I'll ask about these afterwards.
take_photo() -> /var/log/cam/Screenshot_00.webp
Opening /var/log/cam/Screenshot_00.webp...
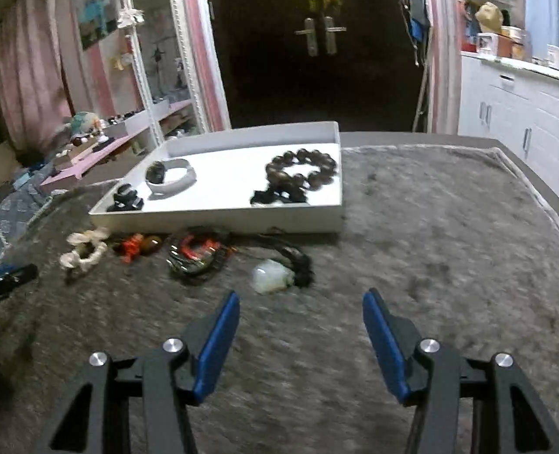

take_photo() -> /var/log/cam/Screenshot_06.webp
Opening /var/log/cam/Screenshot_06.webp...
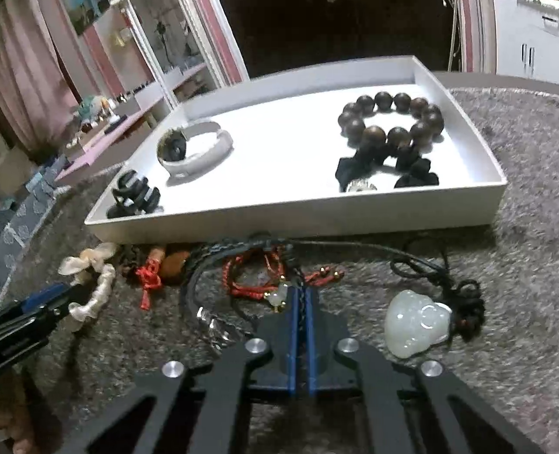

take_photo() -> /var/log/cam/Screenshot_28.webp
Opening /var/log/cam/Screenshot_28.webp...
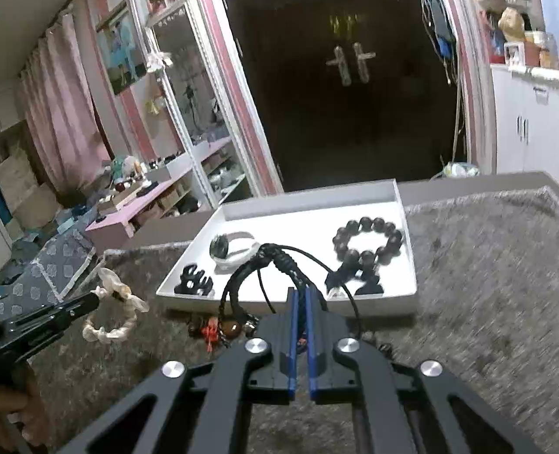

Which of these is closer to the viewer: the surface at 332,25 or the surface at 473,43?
The surface at 473,43
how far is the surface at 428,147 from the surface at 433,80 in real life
0.48 metres
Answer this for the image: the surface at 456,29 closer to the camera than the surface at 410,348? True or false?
False
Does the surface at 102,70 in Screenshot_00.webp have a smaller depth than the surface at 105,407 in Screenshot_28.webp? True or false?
False
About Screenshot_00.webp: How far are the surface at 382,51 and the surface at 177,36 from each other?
1.27 metres
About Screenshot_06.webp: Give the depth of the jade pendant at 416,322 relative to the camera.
0.10 metres
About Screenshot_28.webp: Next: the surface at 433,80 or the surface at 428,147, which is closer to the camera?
The surface at 433,80
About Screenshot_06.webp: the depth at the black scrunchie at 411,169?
0.15 metres
